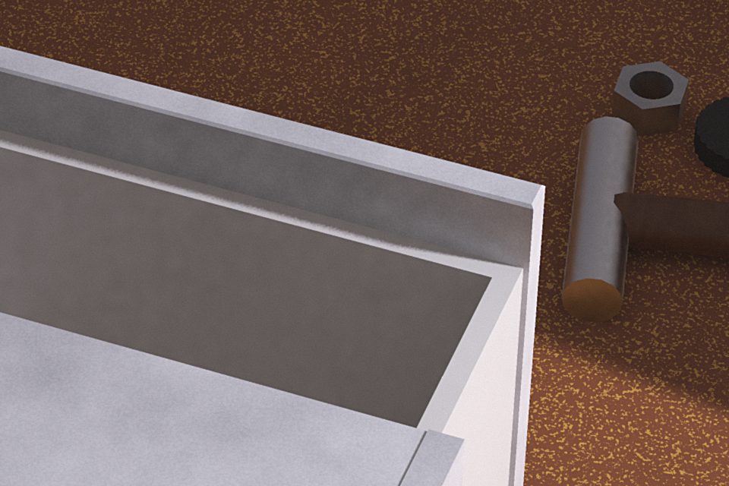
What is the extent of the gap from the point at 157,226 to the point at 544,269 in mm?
410

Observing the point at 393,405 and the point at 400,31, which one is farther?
the point at 400,31

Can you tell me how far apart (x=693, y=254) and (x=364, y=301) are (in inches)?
16.70

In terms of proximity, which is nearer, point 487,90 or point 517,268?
point 517,268

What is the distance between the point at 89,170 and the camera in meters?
1.110

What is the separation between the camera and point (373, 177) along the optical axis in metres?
1.076

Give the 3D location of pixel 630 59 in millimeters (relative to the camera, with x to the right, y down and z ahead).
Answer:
(129, -89, 1607)

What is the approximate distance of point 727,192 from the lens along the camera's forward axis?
153.7 cm

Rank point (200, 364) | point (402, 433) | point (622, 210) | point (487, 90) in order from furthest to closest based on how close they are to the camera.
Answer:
1. point (487, 90)
2. point (622, 210)
3. point (200, 364)
4. point (402, 433)

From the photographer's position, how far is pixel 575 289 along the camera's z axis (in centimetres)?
146.0

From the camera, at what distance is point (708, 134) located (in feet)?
5.083

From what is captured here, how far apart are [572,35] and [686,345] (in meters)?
0.219

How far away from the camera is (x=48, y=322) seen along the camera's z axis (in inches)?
45.94

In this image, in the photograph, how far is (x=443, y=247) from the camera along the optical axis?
1.085m

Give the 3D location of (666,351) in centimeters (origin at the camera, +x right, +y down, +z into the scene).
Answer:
(13.3, 4.8, 145.9)

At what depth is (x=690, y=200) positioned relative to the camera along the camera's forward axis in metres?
1.496

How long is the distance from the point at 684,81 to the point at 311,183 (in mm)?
513
